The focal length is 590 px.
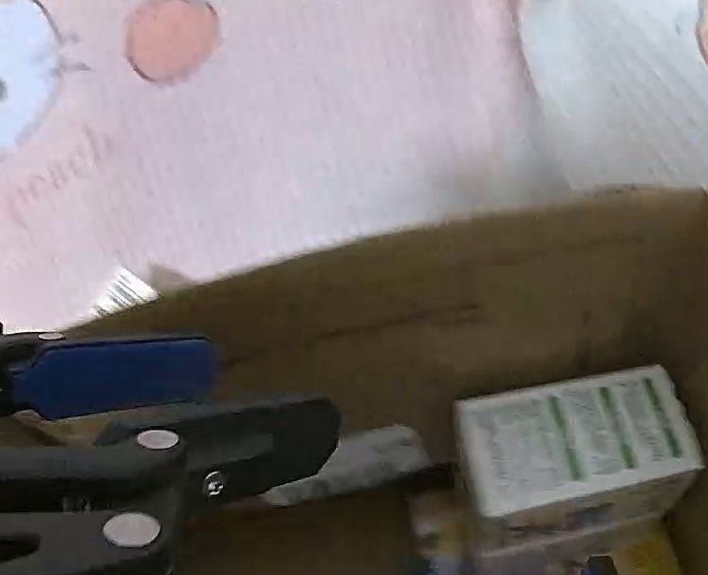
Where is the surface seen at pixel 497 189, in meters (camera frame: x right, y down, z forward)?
(0.084, -0.061, 0.345)

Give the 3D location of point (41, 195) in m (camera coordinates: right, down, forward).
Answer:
(-0.266, -0.089, 0.439)

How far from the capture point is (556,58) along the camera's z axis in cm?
30.6

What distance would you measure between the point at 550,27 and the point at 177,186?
266mm

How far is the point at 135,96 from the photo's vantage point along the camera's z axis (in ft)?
1.262

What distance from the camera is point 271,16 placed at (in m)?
0.342

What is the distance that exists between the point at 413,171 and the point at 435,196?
21 millimetres

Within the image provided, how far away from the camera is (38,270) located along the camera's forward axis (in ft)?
1.539

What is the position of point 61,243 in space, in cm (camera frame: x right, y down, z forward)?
(-25.1, -4.9, 45.4)

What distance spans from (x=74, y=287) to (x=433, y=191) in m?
0.315

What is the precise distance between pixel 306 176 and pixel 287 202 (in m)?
0.023

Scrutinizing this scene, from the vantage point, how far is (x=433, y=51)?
0.328 m

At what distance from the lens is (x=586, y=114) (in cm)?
31.0

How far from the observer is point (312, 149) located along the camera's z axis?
1.216 feet

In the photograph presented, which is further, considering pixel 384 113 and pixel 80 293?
pixel 80 293

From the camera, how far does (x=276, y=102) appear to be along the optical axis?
1.197ft

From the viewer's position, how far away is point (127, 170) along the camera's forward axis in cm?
41.2

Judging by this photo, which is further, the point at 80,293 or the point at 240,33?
the point at 80,293

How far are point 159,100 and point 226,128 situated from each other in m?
0.058

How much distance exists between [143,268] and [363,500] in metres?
0.264
